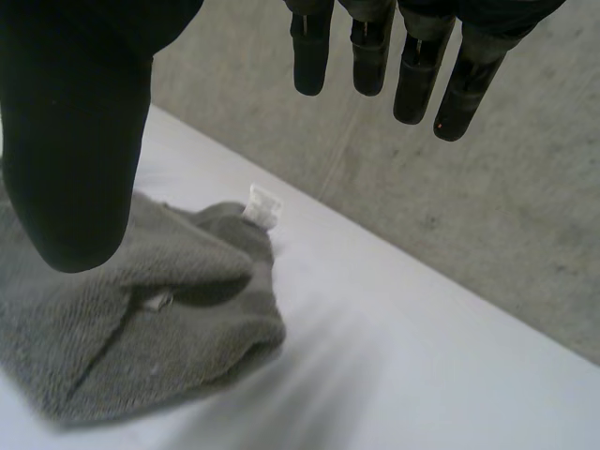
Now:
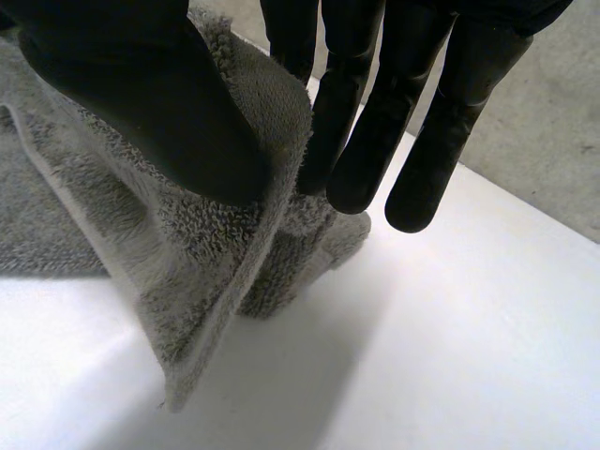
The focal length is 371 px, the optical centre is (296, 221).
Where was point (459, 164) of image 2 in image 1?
[446, 278]
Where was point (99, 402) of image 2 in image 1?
out of view
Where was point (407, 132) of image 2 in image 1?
[395, 247]
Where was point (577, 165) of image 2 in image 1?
[553, 283]
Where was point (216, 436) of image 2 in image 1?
out of view
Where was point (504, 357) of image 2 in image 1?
out of view
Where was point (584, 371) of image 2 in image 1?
out of view
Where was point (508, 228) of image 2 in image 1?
[496, 347]
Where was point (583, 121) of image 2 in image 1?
[553, 244]
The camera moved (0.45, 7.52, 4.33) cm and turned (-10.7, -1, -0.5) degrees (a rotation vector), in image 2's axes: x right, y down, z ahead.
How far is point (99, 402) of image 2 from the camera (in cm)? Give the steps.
In image 1: out of view, so can't triangulate
Depth ≈ 22.7 cm
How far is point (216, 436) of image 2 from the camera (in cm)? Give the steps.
In image 1: out of view, so can't triangulate
Depth ≈ 23.3 cm
